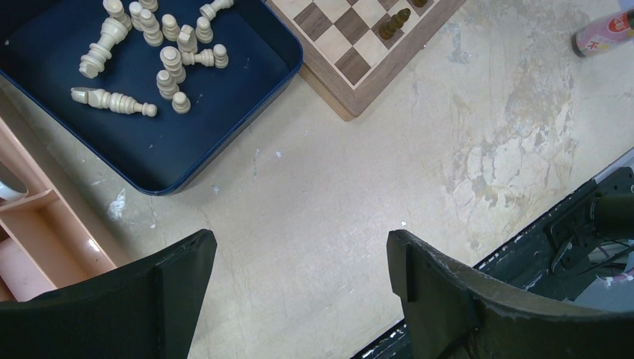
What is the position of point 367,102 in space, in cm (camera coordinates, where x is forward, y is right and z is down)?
(33.9, 4.8, -8.4)

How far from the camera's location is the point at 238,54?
32.1cm

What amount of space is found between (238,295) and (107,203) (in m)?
0.146

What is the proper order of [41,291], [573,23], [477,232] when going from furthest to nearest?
[573,23]
[477,232]
[41,291]

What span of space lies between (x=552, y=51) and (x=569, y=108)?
0.088 m

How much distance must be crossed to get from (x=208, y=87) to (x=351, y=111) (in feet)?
0.473

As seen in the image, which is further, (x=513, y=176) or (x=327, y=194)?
(x=513, y=176)

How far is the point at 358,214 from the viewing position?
0.357 m

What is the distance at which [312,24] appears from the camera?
0.322m

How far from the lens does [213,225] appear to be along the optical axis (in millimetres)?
309

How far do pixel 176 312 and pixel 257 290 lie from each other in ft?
0.729

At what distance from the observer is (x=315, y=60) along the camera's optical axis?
0.322m

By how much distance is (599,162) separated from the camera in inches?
19.25

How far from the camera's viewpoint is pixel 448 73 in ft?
1.327

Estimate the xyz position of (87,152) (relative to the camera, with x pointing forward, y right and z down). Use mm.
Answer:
(277, -205, -27)

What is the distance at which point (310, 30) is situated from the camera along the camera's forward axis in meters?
0.321

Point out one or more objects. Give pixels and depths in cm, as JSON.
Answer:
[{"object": "small pink tube", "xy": [602, 34], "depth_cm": 44.5}]

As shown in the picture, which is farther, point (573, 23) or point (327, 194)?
point (573, 23)
